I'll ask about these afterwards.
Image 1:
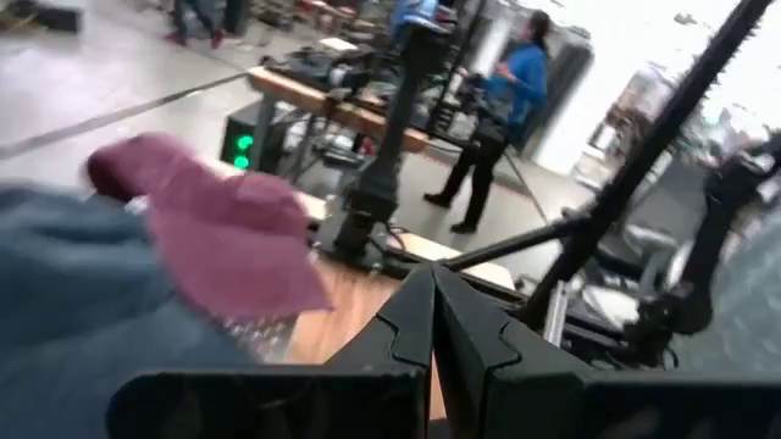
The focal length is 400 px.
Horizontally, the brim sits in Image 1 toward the left.
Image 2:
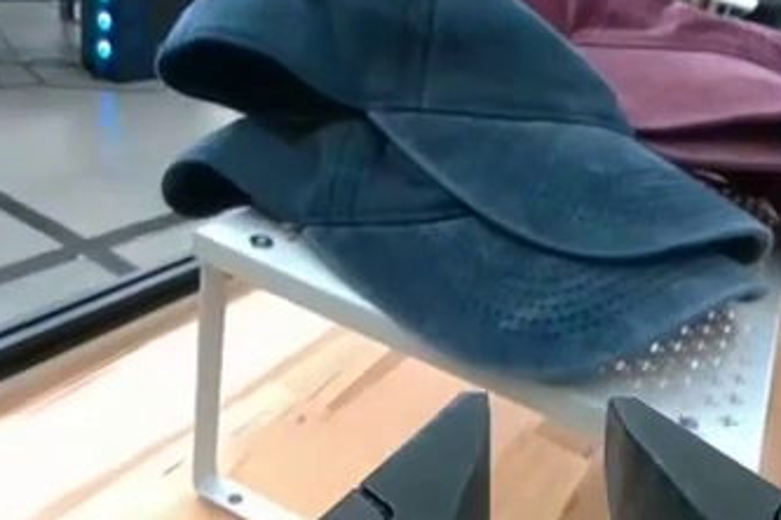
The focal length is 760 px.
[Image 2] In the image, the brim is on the right.
